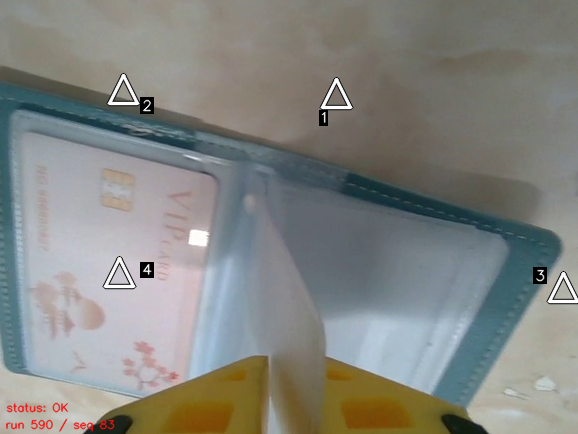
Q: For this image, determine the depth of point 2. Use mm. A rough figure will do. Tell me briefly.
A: Depth: 104 millimetres.
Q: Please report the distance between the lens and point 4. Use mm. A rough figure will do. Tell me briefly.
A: Its depth is about 117 millimetres.
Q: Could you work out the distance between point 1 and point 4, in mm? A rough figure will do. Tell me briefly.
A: Estimated: 82 millimetres.
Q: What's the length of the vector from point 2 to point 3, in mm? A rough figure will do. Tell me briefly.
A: I'd say 142 millimetres.
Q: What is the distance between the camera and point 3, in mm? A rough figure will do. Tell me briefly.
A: 119 millimetres, roughly.
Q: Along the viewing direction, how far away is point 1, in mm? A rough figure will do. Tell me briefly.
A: The depth is 101 millimetres.
